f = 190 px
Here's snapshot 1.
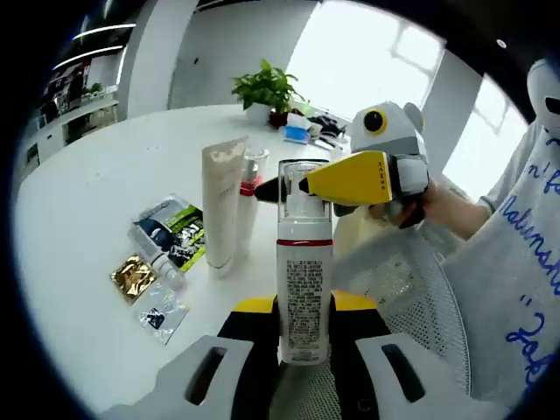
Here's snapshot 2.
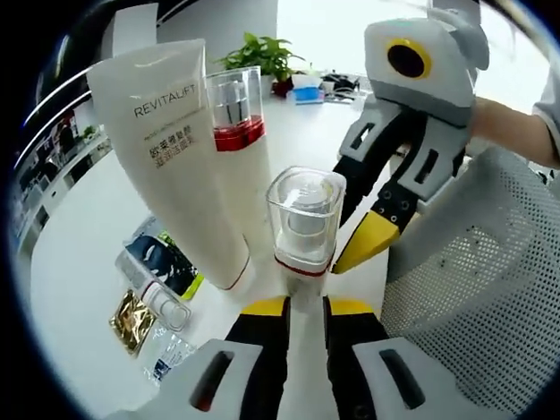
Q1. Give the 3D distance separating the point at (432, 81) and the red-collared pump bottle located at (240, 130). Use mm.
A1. 115

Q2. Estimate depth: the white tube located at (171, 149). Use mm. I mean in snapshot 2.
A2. 65

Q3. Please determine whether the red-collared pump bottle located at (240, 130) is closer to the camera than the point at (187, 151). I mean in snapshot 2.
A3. no

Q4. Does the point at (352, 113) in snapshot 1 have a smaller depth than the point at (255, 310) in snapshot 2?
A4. no

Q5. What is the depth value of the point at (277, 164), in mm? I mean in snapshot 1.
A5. 579

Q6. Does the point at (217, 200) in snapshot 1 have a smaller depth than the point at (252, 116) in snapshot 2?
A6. no

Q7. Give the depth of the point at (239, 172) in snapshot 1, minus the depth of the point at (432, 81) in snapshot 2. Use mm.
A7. 108

